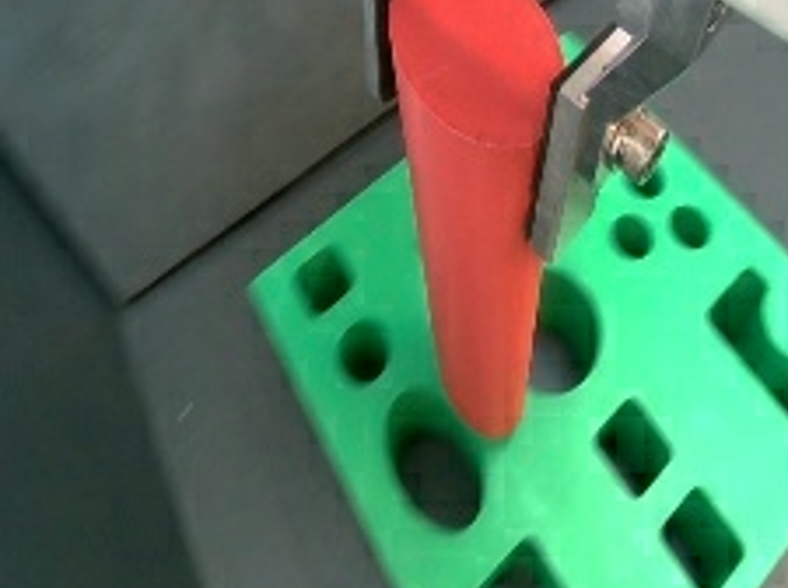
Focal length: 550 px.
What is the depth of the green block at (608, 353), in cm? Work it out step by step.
Physical span ~ 22.8 cm
Edge pixels: (382, 567), (751, 219)
Span in pixels = sqrt((751 - 382)**2 + (567 - 219)**2) = 507 px
Distance = focal length * physical span / span in pixels = 550 * 22.8 / 507 = 24.7 cm
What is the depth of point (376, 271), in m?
0.288
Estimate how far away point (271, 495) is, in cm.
29.2
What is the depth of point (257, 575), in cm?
27.6
